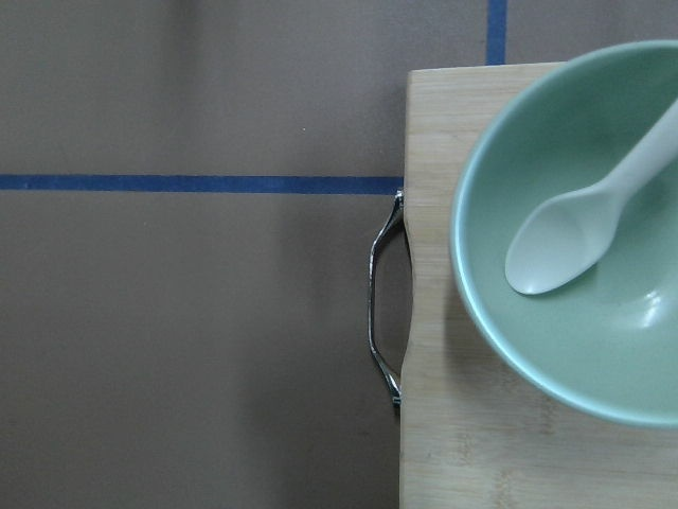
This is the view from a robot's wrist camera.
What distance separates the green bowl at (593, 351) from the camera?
208 millimeters
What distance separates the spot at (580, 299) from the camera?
222 millimeters
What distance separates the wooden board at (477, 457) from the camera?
247 millimeters
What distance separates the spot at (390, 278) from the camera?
274 millimeters
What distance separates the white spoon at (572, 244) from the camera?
211 millimeters
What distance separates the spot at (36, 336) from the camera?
311 millimeters
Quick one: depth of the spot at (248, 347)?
287 millimeters
